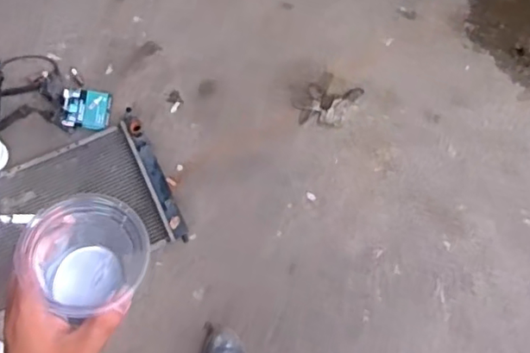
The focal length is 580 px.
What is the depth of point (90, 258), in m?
0.40
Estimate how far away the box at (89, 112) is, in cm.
152.9
